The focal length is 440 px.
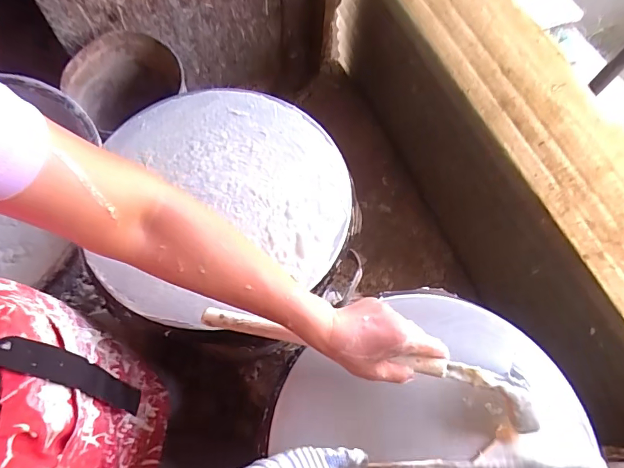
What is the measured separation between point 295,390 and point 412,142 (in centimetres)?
131.3

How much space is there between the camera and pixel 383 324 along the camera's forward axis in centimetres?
44.7

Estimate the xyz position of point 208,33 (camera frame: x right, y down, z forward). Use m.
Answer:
(-0.373, -0.720, 1.560)

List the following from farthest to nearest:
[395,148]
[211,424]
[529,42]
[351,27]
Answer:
[351,27], [395,148], [211,424], [529,42]

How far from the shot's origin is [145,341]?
114.6 cm

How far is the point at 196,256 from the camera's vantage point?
37.9cm

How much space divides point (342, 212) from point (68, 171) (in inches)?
15.71

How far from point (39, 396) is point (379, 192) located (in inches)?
56.38

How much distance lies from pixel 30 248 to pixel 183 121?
462 mm

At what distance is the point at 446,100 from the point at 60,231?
4.201ft

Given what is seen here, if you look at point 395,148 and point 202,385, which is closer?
point 202,385

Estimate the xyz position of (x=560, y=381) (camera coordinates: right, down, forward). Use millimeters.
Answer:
(299, 177, 547)

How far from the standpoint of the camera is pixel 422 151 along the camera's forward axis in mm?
1622

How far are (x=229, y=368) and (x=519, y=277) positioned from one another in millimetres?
839

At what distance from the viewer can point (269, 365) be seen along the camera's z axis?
0.945 m

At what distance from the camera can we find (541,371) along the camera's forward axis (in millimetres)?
551

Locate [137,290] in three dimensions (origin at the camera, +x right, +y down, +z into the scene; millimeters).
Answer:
(-226, 73, 565)

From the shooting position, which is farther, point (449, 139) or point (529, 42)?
point (449, 139)

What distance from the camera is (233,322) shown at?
1.610 ft

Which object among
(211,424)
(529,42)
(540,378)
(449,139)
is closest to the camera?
(540,378)

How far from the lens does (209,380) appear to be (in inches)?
46.77

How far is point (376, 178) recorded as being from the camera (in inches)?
68.56

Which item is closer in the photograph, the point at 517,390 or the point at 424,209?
the point at 517,390
